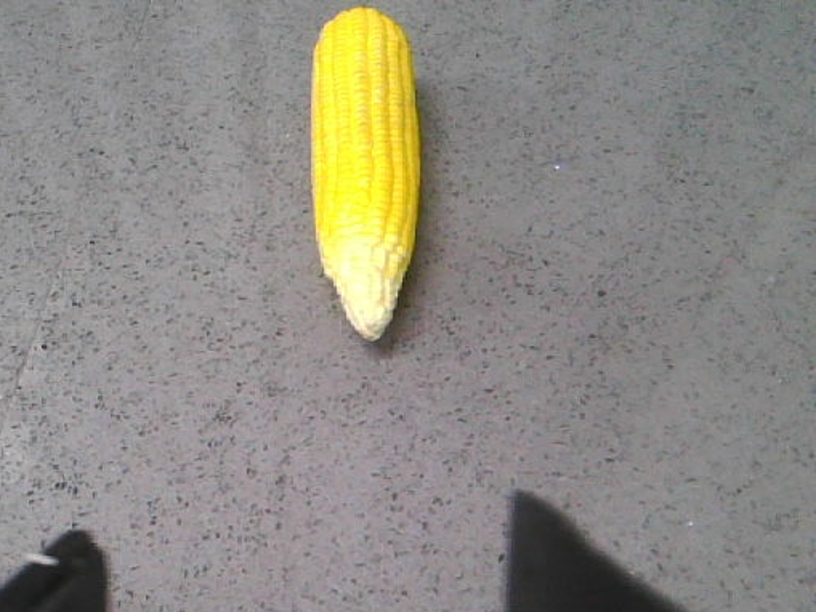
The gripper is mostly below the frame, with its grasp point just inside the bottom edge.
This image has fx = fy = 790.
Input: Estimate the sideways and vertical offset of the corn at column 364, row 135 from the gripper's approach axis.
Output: Right 2.3 centimetres, up 4.5 centimetres.
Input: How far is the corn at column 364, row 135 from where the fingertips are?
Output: 25.1 centimetres.
